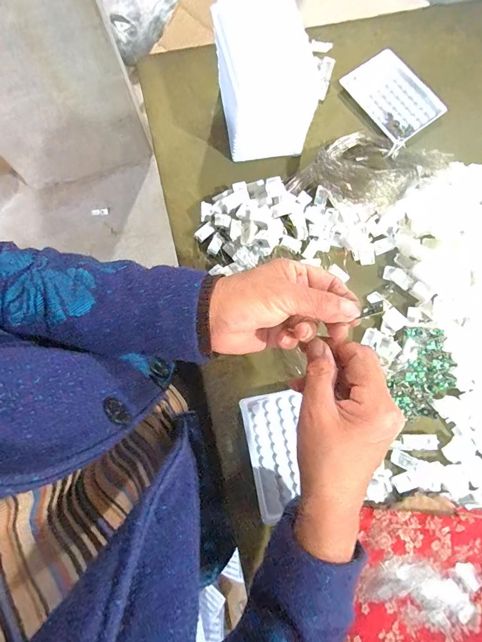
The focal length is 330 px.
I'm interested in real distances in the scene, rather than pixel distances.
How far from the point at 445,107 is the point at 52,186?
119.1cm

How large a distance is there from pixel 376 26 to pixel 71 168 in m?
1.01

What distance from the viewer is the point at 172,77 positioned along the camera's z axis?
0.47 meters

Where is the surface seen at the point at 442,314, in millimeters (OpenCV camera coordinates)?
(248, -8, 411)

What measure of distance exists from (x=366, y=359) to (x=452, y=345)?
0.24 m

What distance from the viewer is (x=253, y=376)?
410mm

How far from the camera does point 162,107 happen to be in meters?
0.46

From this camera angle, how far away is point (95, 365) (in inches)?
10.14

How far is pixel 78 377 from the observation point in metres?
0.23

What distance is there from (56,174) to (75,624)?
1311 mm

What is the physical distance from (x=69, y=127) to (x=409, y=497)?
1223mm

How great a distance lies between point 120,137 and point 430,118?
957 millimetres

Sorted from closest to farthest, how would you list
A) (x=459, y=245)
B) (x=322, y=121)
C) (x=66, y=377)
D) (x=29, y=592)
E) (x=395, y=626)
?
(x=29, y=592), (x=66, y=377), (x=395, y=626), (x=459, y=245), (x=322, y=121)

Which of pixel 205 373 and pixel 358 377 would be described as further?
pixel 205 373

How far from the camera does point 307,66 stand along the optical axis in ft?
1.50

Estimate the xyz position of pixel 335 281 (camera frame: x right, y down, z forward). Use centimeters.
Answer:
(7.6, -3.2, 26.9)

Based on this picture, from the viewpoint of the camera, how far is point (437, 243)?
0.42 metres

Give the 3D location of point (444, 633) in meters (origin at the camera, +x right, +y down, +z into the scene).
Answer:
(0.201, 0.310, 0.331)

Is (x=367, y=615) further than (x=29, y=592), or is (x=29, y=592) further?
(x=367, y=615)

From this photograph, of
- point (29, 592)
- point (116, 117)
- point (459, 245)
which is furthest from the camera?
point (116, 117)

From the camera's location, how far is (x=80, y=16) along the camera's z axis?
29.01 inches

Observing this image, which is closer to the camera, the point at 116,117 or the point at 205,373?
the point at 205,373

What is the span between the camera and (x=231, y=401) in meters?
0.41
